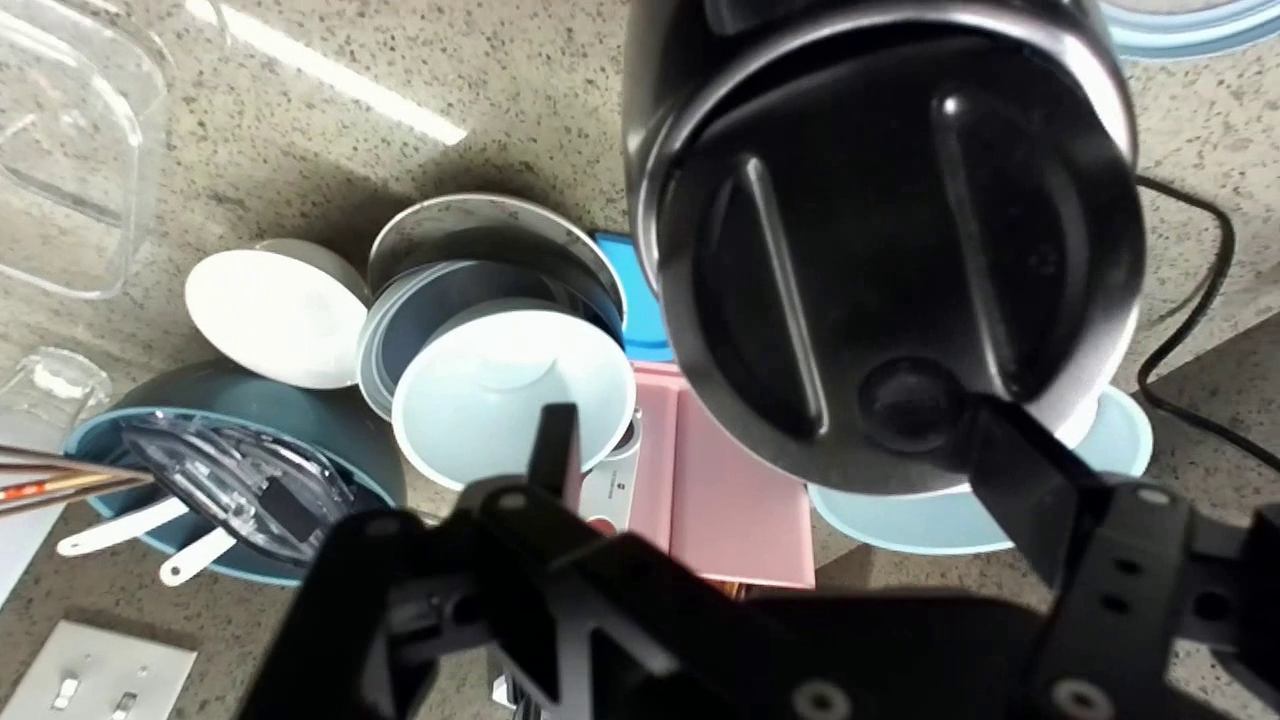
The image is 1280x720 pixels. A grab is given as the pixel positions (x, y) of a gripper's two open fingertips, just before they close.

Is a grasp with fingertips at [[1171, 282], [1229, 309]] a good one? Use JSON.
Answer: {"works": true}

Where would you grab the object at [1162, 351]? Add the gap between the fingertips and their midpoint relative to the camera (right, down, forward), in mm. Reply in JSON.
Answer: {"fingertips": [[1163, 305], [1213, 313]], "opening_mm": 36, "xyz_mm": [369, -36, 498]}

